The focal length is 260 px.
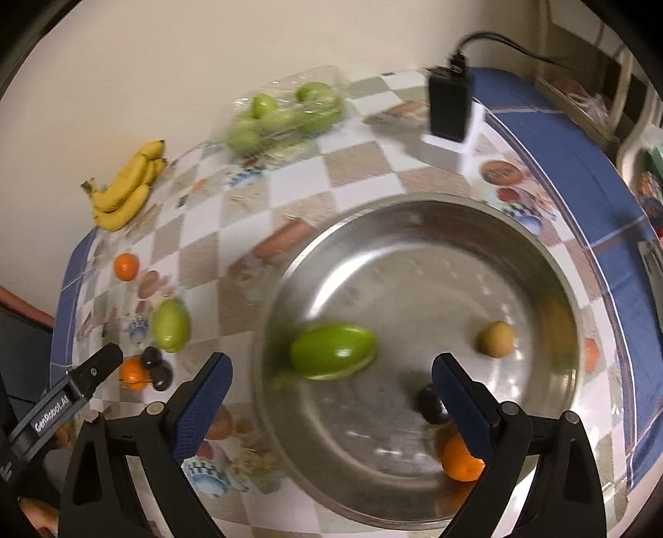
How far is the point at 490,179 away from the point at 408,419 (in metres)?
0.230

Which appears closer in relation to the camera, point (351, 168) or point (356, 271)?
point (356, 271)

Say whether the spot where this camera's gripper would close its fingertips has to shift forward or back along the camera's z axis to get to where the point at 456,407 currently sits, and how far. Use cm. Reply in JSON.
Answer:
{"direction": "back", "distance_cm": 4.7}

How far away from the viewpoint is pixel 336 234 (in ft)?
0.617

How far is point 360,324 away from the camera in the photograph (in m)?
0.186

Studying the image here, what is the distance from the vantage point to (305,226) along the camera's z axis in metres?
0.234

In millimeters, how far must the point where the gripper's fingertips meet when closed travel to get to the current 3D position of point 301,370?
41

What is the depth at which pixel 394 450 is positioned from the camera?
0.480 feet

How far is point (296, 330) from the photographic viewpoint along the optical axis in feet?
0.627

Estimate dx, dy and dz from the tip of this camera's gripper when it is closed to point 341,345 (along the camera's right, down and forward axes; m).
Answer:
(0.006, 0.002, 0.027)

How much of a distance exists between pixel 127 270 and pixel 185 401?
31.7 centimetres

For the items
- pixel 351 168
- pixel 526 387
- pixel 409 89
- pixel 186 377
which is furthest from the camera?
pixel 409 89

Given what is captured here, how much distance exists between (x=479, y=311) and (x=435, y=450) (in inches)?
4.17

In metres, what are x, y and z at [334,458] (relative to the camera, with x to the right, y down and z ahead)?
(0.003, 0.124, 0.150)

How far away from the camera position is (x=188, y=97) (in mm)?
300

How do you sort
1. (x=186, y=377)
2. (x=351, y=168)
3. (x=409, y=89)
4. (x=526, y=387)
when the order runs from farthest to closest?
(x=409, y=89) → (x=351, y=168) → (x=186, y=377) → (x=526, y=387)

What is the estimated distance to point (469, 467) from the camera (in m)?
0.104

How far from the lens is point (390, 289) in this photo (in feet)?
0.623

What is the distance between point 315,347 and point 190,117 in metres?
0.459

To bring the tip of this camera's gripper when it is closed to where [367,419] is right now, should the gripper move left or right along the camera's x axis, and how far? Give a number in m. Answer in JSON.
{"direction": "right", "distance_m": 0.025}

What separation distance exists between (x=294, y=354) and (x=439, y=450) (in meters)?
0.124

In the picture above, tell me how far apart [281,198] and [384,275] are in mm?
141

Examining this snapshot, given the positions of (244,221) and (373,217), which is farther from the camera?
(244,221)

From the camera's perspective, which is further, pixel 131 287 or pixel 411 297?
pixel 131 287

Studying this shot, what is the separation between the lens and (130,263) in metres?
0.277

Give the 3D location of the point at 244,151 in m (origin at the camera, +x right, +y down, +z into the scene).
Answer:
(-0.114, -0.178, 0.292)

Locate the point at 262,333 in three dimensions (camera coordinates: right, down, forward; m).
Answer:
(-0.048, 0.035, 0.173)
